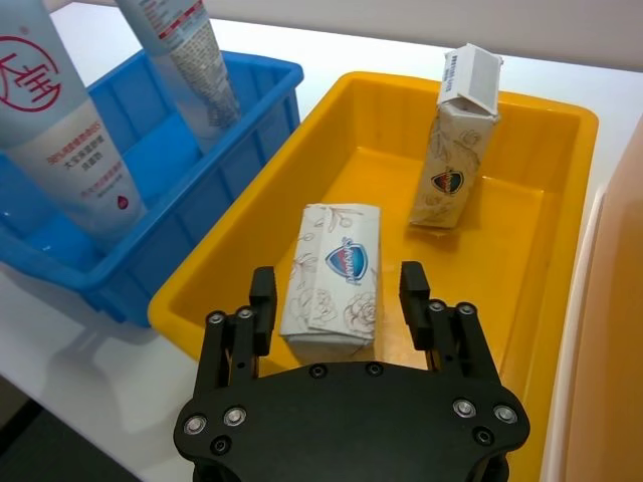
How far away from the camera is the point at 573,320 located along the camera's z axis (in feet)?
0.77

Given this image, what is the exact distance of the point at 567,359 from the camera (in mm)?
223

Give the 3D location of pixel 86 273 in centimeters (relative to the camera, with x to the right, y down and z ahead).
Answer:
(-13.0, 1.9, 21.6)

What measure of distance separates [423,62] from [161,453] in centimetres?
42.8

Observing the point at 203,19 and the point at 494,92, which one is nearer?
the point at 494,92

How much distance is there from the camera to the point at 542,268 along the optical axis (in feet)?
0.68

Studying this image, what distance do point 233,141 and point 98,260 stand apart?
151mm

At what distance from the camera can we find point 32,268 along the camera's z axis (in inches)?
8.84

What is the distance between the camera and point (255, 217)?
247 mm

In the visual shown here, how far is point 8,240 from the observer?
0.796 ft

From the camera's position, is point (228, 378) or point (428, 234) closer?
point (228, 378)

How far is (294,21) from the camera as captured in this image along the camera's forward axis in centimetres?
51.5

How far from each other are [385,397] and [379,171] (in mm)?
250

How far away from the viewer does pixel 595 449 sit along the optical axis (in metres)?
0.17

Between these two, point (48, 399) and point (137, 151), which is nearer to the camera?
point (48, 399)

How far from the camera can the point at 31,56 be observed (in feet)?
0.70

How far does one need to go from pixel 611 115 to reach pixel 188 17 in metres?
0.36

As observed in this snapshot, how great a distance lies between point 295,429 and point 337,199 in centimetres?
23.6

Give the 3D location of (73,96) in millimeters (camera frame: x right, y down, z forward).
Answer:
(-150, -86, 235)

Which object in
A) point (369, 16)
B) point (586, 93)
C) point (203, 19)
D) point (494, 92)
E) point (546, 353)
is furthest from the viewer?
point (369, 16)

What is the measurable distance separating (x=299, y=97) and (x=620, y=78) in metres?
0.31

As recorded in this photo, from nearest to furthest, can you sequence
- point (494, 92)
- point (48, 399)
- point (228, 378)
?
point (228, 378)
point (494, 92)
point (48, 399)

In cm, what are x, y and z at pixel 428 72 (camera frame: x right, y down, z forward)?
(11.2, -17.8, 41.8)
